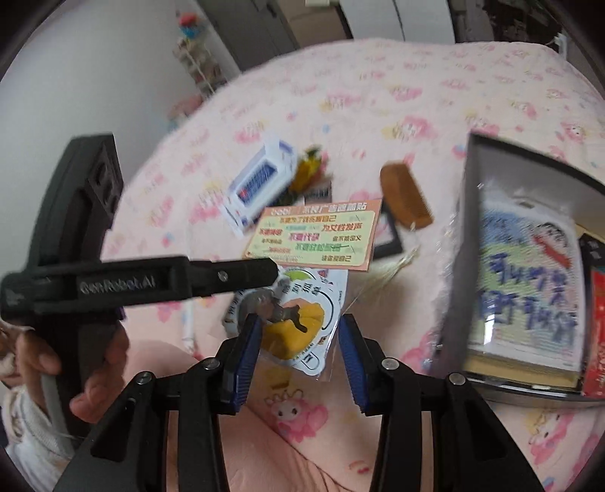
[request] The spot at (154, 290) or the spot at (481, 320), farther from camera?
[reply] The spot at (481, 320)
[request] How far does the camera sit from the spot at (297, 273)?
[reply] ~151mm
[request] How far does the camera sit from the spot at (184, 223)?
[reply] ~401mm
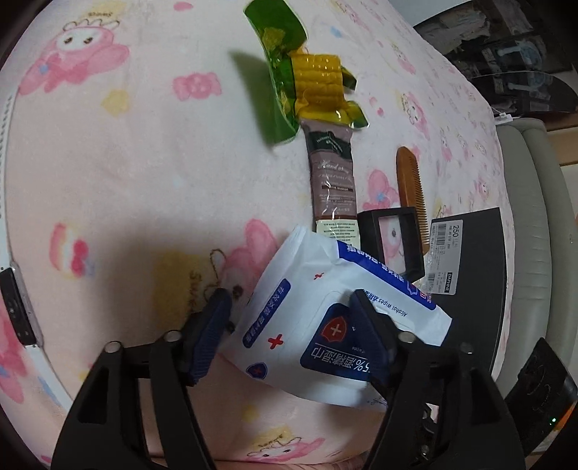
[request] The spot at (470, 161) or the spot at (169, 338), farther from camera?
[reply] The spot at (470, 161)
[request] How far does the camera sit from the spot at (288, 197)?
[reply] ~134mm
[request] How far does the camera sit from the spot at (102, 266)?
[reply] ~73mm
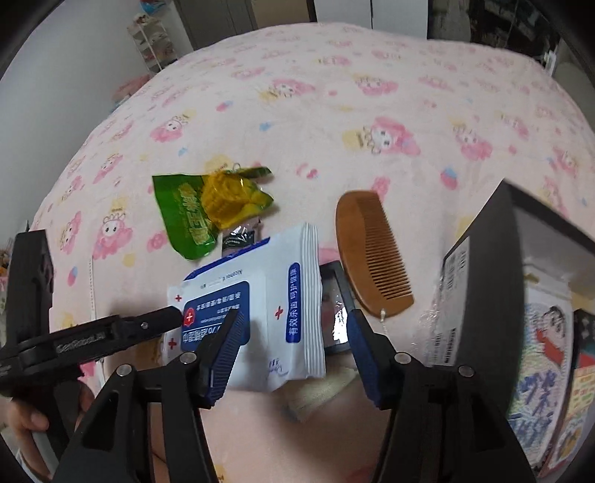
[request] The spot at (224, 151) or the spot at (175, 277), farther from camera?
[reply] The spot at (224, 151)
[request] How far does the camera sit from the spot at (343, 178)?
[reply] ~227mm
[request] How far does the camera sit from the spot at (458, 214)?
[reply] ~195mm
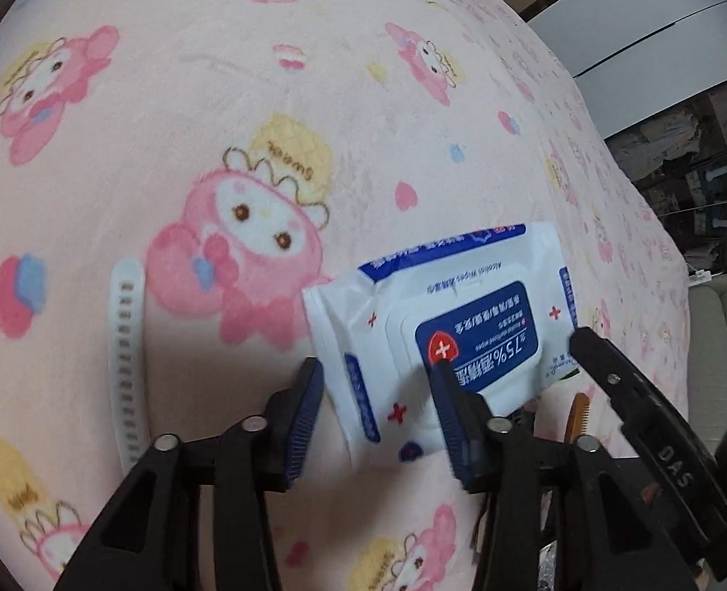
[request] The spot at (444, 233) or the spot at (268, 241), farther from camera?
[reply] The spot at (444, 233)
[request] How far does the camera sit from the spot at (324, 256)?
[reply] ~127mm
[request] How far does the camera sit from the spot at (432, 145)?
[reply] ~182mm
